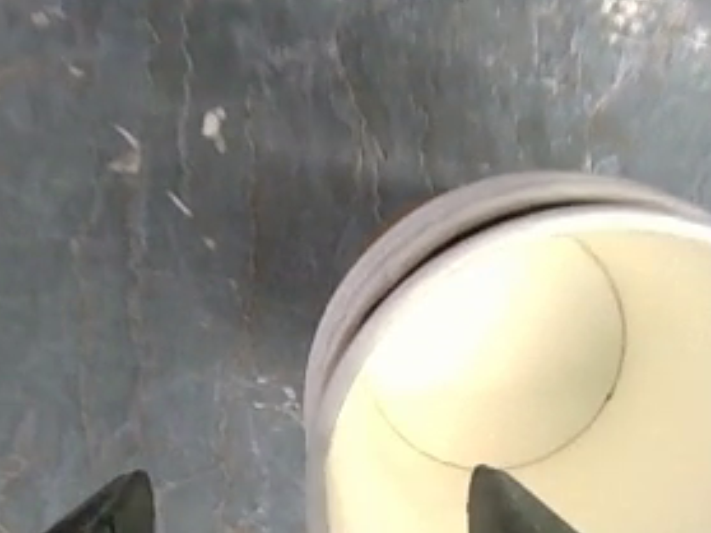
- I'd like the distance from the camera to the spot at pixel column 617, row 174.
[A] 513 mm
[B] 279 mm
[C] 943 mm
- B
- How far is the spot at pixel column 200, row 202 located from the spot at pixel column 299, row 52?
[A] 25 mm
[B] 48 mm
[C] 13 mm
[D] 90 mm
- B
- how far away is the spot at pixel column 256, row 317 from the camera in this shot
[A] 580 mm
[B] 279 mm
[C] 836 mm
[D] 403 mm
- B
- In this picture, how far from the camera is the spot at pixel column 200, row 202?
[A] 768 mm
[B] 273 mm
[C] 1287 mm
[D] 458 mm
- B
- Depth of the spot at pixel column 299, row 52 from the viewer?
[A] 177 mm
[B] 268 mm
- B
